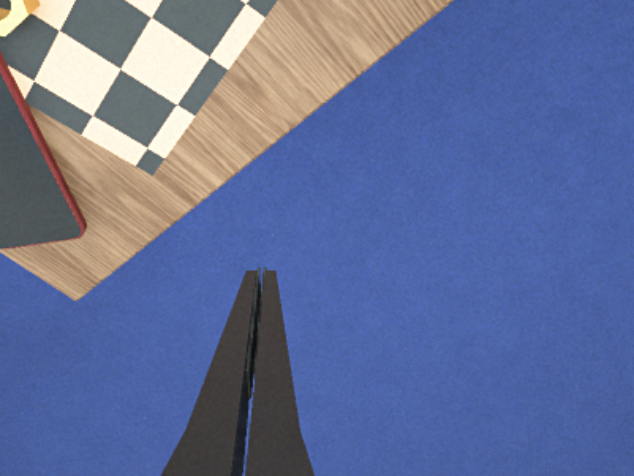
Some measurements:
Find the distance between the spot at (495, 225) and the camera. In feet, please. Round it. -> 5
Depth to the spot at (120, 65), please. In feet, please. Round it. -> 1
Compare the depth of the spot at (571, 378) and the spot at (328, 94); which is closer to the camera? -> spot at (328, 94)
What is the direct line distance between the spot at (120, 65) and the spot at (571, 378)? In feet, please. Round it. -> 6
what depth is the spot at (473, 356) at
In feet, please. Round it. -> 6
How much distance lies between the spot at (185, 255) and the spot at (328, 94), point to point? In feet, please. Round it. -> 4
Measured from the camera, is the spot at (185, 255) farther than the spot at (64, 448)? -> no
